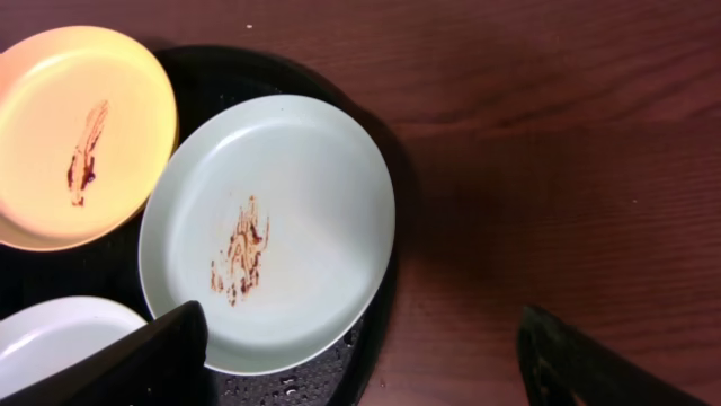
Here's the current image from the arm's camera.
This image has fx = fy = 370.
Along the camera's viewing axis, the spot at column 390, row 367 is 22.5 cm out.
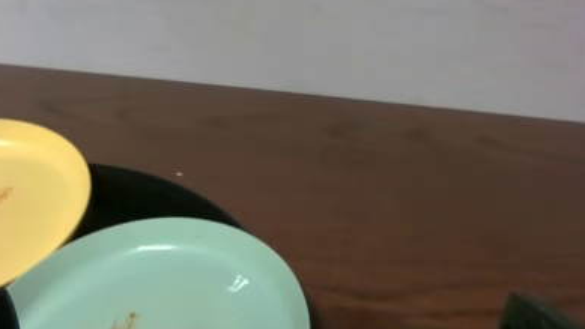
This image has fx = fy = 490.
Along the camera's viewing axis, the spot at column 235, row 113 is 54.4 cm out.
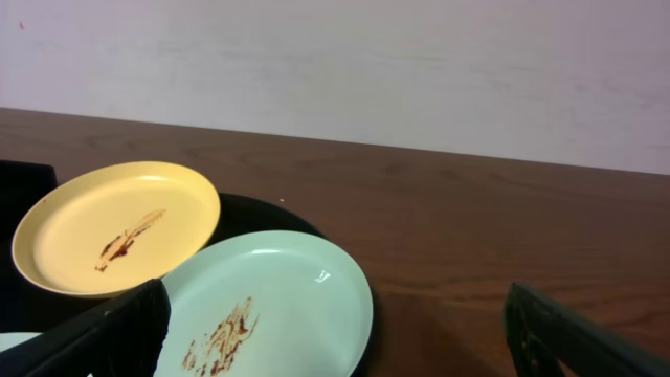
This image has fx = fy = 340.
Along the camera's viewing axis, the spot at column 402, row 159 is 55.6 cm out.
